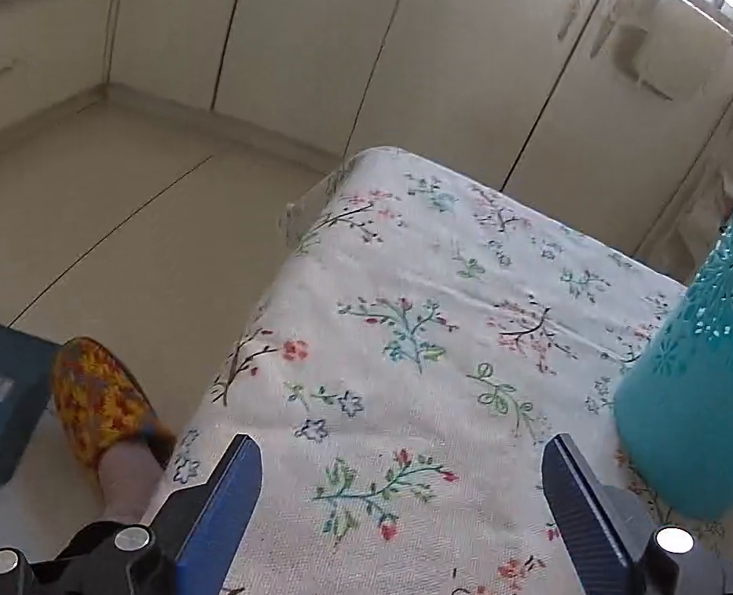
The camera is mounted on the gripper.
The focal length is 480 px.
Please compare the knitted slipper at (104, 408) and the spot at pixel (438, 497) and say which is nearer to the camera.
the spot at pixel (438, 497)
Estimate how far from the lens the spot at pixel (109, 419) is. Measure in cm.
43.4 centimeters
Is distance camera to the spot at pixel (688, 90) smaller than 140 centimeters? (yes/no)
yes
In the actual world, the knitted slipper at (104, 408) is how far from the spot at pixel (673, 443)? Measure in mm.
489 millimeters
